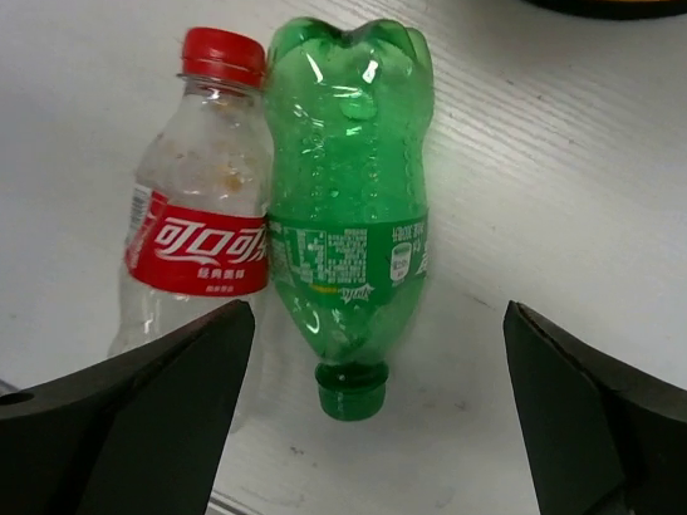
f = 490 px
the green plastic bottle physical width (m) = 0.06
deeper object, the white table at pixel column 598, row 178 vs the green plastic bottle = white table
